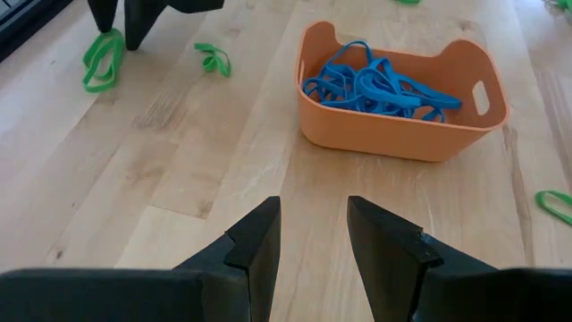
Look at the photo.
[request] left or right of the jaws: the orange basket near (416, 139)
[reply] To bring the tool in line with the orange basket, nudge it right.
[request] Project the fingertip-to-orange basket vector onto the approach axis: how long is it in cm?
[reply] Measured along the approach axis, the fingertips are short of the orange basket by 11.1 centimetres.
